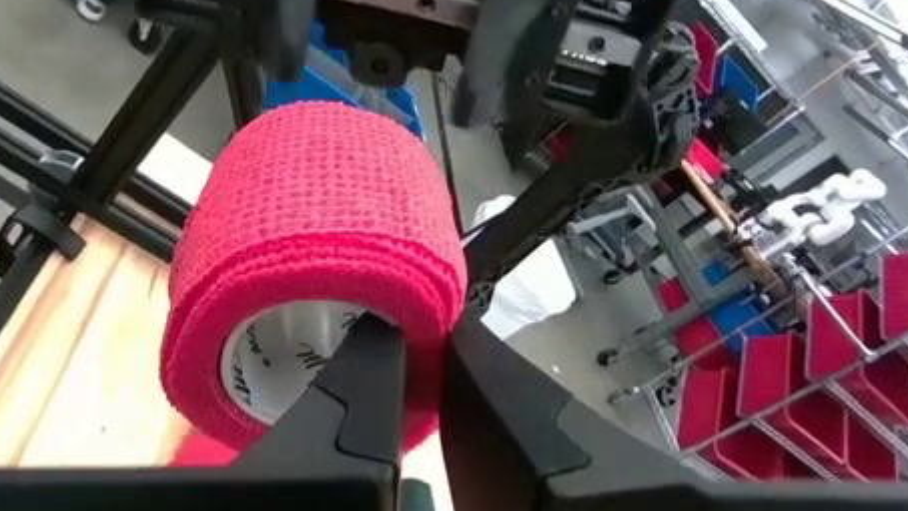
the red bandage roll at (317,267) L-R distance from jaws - Left: 17mm.
